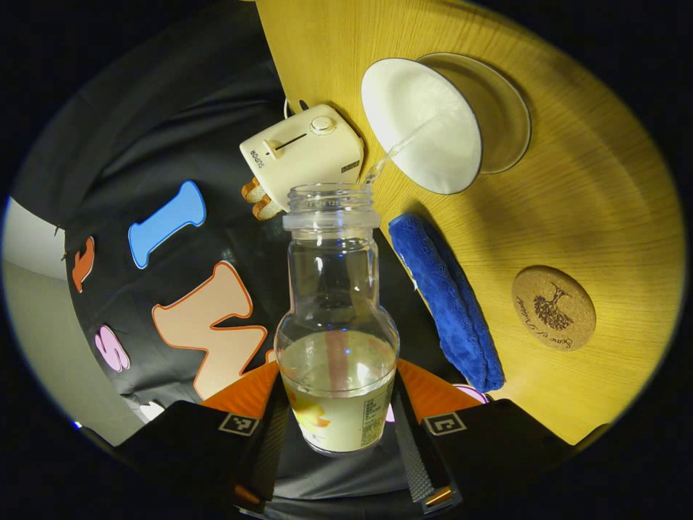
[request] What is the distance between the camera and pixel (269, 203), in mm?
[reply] 356 mm.
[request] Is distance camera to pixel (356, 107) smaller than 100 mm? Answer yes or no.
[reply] No.
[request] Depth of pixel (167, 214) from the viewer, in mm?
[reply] 474 mm.
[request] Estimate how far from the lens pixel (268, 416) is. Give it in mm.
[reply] 71 mm.
